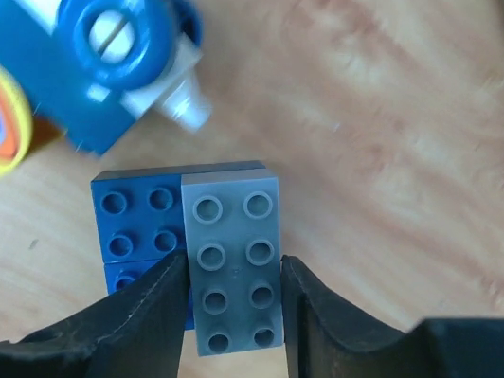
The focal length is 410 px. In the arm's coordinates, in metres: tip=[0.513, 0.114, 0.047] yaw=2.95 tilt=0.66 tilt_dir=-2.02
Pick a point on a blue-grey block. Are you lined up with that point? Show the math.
Blue-grey block: pixel (229, 199)
Where the gripper would land if lowered vertically: (233, 260)
Gap right in the picture ≈ -0.002 m
Gap up in the picture ≈ 0.025 m
Picture right, in the arm's axes = (cos(yaw), sin(yaw)) = (cos(2.95), sin(2.95)) = (-0.982, 0.190)
Picture up, in the arm's axes = (-sin(yaw), cos(yaw)) = (-0.190, -0.982)
Move = gap right × picture right + gap up × picture up = -0.002 × (-0.982, 0.190) + 0.025 × (-0.190, -0.982) = (-0.003, -0.025) m
Goal = tip + move = (0.513, 0.114) + (-0.003, -0.025) = (0.510, 0.089) m
Distance to move = √((-0.003)² + (-0.025)²) = 0.025 m
Lined up (within 0.02 m)? 0.025 ≥ 0.02, so no
